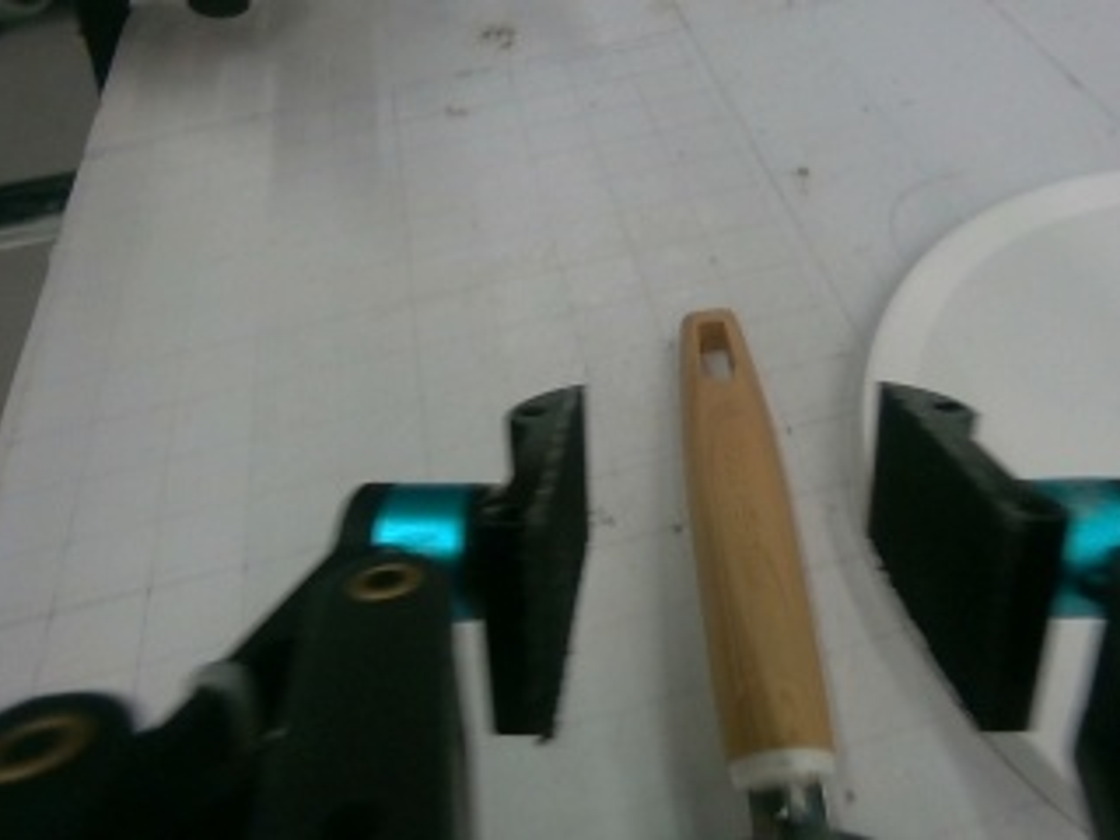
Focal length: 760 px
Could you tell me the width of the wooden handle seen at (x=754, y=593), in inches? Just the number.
0.9
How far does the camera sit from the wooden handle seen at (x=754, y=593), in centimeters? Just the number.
15.4
